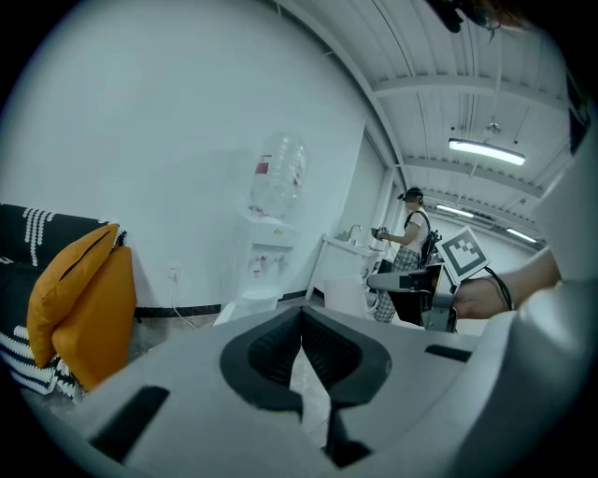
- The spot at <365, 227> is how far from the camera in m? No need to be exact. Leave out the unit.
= 2.6
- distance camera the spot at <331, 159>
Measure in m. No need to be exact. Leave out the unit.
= 1.3
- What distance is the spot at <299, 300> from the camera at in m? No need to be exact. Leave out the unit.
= 1.6
